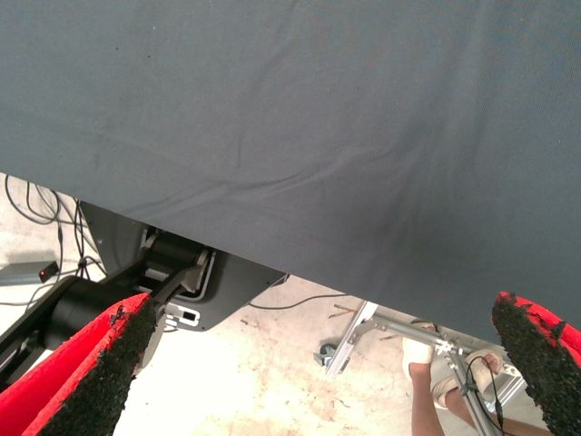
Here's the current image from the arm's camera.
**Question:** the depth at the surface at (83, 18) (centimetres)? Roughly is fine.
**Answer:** 27 cm

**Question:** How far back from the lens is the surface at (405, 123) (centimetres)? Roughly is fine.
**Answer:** 29 cm

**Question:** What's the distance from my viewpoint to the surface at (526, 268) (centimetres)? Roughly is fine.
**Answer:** 33 cm

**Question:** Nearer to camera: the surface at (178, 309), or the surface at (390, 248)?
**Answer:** the surface at (390, 248)

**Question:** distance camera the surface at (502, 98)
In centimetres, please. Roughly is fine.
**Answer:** 28 cm

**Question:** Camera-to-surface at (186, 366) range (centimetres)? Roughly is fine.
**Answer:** 163 cm

